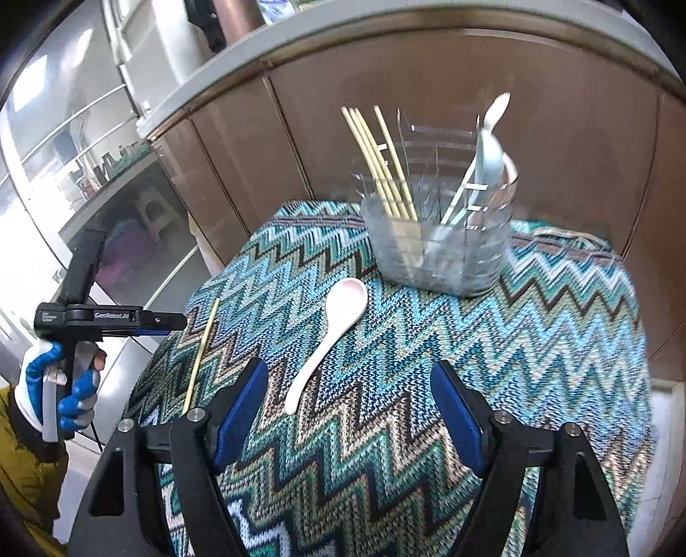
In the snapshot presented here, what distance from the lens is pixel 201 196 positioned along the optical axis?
0.629m

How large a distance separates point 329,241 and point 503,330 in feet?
0.844

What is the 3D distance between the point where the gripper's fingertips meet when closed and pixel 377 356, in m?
0.116

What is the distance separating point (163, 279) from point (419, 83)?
1.111 metres

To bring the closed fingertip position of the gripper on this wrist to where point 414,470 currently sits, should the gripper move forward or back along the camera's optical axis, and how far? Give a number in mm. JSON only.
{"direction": "forward", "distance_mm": 36}

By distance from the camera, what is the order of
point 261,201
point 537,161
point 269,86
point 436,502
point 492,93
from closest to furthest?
point 436,502, point 492,93, point 537,161, point 269,86, point 261,201

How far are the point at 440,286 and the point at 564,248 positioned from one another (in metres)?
0.194

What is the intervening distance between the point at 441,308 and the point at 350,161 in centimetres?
27.2

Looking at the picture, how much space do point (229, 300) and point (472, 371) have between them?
31.0 cm

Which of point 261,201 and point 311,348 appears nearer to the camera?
point 311,348

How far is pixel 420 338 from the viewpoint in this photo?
24.1 centimetres

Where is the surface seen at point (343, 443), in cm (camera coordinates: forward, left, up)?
(19.4, 0.5, -12.5)

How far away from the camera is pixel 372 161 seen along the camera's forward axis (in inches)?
9.05

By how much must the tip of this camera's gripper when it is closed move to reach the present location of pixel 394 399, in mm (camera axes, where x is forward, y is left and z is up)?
(80, -37, -55)

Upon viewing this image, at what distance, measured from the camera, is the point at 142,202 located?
0.756m

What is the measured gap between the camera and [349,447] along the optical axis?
19.0 cm

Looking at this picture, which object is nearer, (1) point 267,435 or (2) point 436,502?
(2) point 436,502

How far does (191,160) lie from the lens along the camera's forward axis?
20.62 inches

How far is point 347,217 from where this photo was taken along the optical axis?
0.401m

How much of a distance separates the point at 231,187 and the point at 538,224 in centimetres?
62.7

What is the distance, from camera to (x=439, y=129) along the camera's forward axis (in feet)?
0.922

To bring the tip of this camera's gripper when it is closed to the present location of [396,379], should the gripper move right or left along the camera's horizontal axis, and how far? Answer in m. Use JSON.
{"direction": "right", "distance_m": 0.041}

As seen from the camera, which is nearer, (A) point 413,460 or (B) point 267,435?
(A) point 413,460

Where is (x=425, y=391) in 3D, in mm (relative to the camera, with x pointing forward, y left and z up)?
(206, -64, -84)

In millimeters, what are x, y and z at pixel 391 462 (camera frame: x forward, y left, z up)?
(174, -33, -133)

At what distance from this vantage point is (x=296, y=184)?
46.8 centimetres

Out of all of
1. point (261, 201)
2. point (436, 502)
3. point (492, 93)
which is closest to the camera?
point (436, 502)
